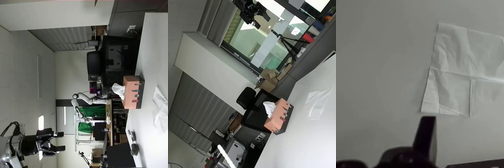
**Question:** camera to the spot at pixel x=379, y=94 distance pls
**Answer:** 72.2 centimeters

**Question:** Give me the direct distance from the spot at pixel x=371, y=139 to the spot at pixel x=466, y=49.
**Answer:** 31.3 centimeters

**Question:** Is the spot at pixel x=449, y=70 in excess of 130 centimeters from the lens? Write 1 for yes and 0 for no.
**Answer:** 0

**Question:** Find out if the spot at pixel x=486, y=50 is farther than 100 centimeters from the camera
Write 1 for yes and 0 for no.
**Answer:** 0

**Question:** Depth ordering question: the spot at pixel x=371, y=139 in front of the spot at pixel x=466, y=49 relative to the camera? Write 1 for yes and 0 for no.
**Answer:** 0

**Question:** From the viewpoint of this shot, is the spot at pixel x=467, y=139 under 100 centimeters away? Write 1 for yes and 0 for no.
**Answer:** 1

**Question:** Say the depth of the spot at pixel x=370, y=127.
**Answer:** 76.3 centimeters

